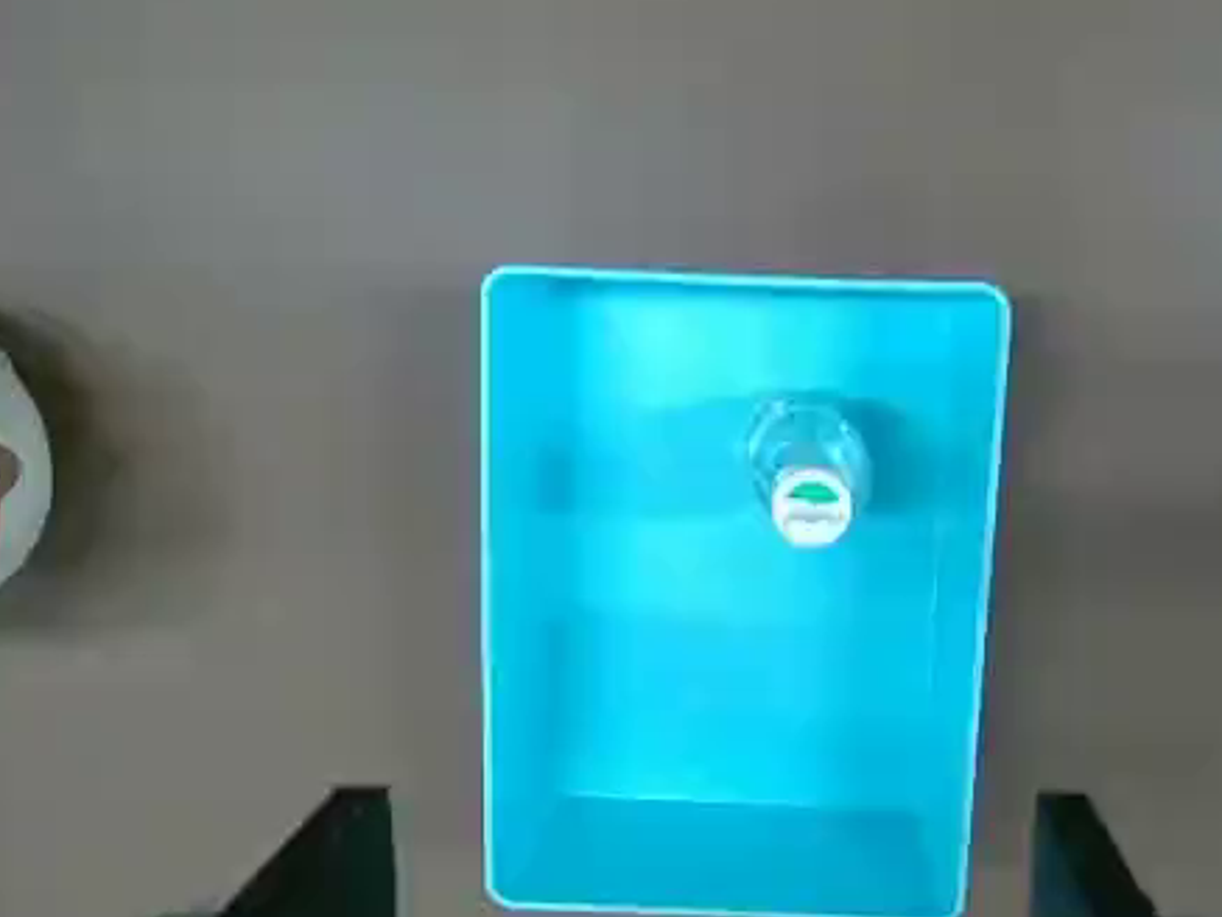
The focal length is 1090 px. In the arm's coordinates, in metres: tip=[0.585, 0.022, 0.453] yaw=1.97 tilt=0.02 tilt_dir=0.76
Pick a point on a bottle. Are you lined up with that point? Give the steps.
Bottle: pixel (806, 473)
Where the gripper would land: (765, 470)
Offset right in the image ≈ 0.017 m
Offset up in the image ≈ 0.004 m
Image right, in the arm's axes = (cos(yaw), sin(yaw)) = (cos(1.97), sin(1.97)) = (-0.389, 0.921)
Image up, in the arm's axes = (-sin(yaw), cos(yaw)) = (-0.921, -0.389)
Move = offset right * image right + offset up * image up = 0.017 * (-0.389, 0.921) + 0.004 * (-0.921, -0.389) = (-0.010, 0.014) m
New position = tip + move = (0.585, 0.022) + (-0.010, 0.014) = (0.575, 0.036) m
Length of the move = sqrt((-0.010)^2 + 0.014^2) = 0.017 m
Lined up (within 0.02 m)? 0.017 < 0.02, so yes
